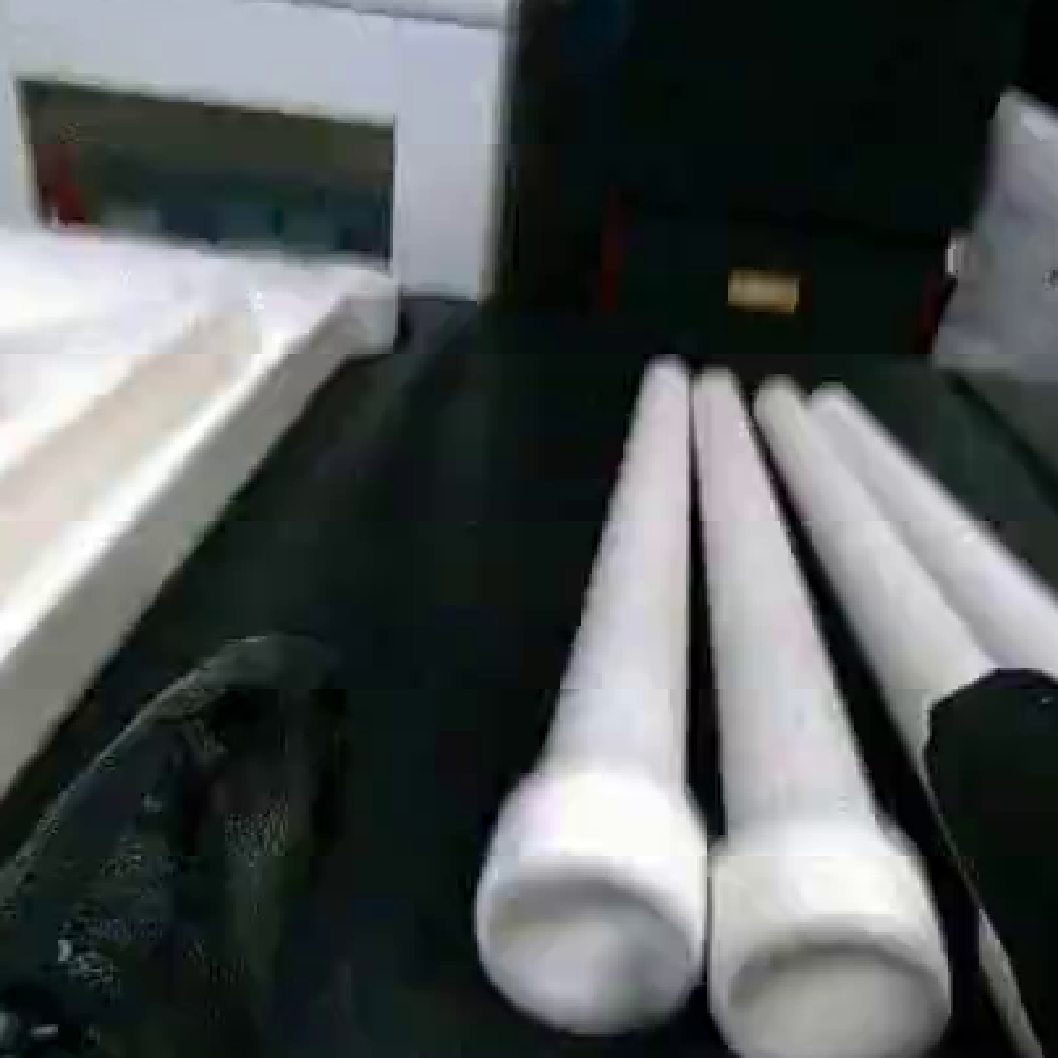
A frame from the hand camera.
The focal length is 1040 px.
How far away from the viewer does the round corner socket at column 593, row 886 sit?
The z-distance from the camera to the round corner socket at column 593, row 886 is 22.6 cm.
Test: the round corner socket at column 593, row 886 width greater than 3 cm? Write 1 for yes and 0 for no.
1
